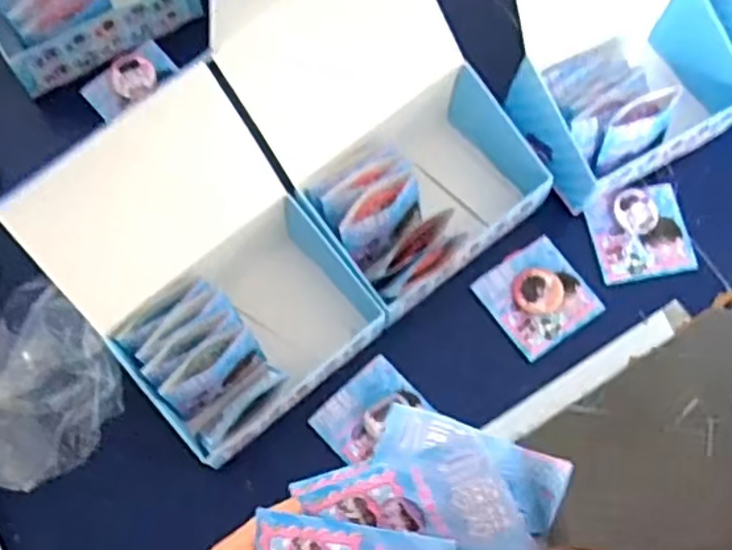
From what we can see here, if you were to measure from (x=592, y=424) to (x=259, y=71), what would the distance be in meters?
1.020

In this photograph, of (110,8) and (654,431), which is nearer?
(110,8)

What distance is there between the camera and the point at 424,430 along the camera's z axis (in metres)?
0.275

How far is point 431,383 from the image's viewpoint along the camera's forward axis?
537mm

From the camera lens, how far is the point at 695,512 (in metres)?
1.282

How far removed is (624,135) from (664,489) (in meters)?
0.948

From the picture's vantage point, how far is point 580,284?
21.60 inches

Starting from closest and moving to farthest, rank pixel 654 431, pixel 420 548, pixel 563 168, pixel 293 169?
1. pixel 420 548
2. pixel 293 169
3. pixel 563 168
4. pixel 654 431

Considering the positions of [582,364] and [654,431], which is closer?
[582,364]

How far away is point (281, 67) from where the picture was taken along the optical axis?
1.546 feet

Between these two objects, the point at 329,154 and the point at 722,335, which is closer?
the point at 329,154

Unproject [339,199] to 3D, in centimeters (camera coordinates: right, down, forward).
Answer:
(-1.7, -4.8, 50.3)

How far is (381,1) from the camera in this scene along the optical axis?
50.0 centimetres

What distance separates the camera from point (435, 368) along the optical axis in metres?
0.540

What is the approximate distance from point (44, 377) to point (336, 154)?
0.241 meters

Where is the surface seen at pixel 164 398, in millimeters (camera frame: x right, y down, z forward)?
(-121, 75, 450)

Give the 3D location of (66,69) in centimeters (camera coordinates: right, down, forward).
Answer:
(-22.4, -15.2, 57.9)

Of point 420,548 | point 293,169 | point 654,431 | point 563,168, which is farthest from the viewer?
point 654,431

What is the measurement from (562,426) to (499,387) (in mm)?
816

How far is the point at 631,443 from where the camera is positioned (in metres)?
1.293

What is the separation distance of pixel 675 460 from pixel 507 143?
37.66 inches

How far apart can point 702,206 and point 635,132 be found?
0.100 meters

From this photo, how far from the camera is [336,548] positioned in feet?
0.813
